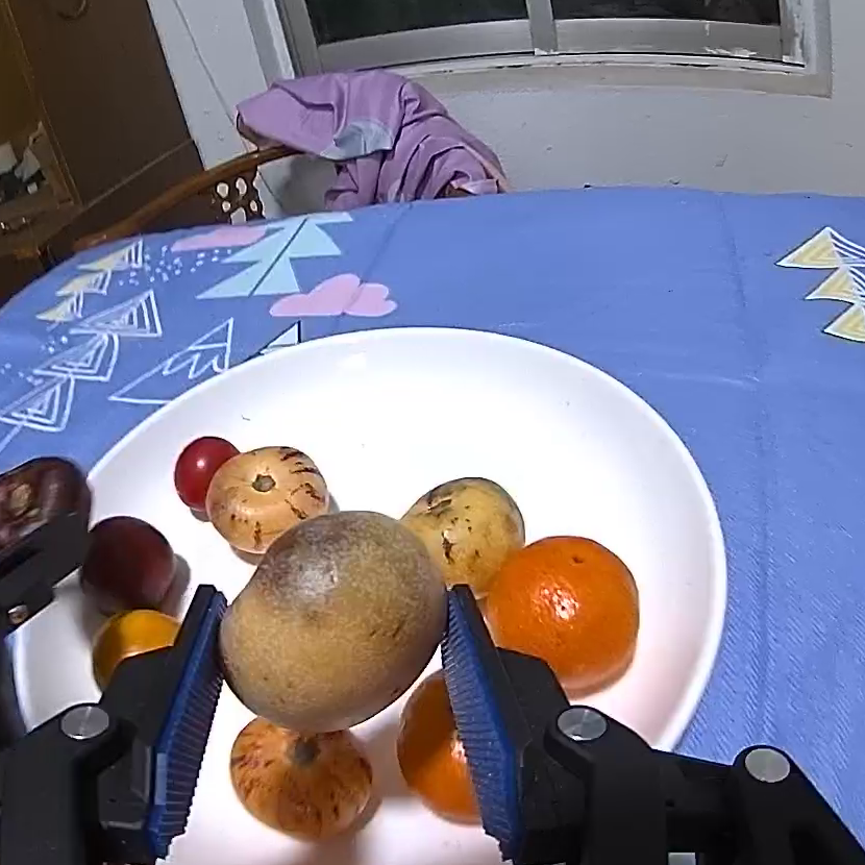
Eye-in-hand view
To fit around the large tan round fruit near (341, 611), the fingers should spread three centimetres.
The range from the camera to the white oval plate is thirty centimetres.
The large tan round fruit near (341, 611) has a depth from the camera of ten centimetres.
